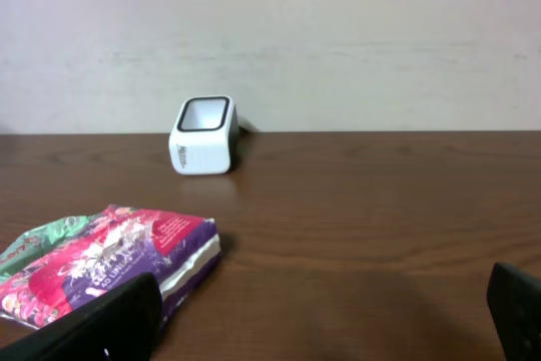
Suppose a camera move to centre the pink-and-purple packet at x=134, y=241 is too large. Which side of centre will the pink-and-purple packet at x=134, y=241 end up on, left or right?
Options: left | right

right

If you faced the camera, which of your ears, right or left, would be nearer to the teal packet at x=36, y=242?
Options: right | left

right

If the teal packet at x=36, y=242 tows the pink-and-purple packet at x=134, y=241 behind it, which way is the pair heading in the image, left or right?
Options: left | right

left

